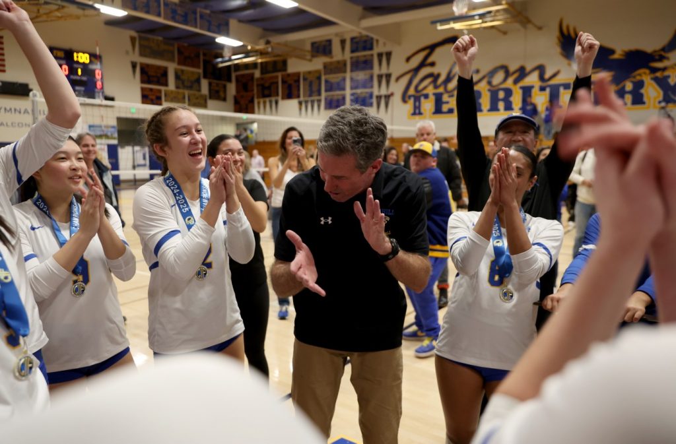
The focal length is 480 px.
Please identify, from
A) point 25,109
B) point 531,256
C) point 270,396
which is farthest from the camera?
point 25,109

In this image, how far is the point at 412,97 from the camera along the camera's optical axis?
1767 cm

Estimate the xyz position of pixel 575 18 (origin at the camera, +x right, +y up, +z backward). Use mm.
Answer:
(7073, 6043, -14227)

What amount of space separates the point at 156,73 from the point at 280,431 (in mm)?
21789

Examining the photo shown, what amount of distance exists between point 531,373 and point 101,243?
6.94 feet

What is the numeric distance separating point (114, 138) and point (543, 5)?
47.0 feet

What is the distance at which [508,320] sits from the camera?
216cm

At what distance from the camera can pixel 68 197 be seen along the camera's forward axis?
2377 mm

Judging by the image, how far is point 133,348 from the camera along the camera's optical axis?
442cm

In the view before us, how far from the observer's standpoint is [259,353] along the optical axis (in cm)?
319

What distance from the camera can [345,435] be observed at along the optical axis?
309 cm

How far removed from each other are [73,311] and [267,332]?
2.91 m

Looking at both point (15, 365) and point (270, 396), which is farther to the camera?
point (15, 365)

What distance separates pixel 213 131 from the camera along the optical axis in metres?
20.0

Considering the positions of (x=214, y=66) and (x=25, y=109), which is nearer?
(x=25, y=109)

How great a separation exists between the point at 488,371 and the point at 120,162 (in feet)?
54.7

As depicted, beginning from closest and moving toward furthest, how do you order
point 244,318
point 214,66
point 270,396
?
point 270,396 → point 244,318 → point 214,66

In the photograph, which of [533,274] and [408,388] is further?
[408,388]

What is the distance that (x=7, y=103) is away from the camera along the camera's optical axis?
13.7 metres

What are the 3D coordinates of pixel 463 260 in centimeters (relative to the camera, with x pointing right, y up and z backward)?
(57, -17, -216)

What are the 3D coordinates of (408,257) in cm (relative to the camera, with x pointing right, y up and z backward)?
(30, -15, -207)

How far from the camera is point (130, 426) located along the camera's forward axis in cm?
50

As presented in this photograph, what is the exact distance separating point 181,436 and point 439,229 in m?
4.43
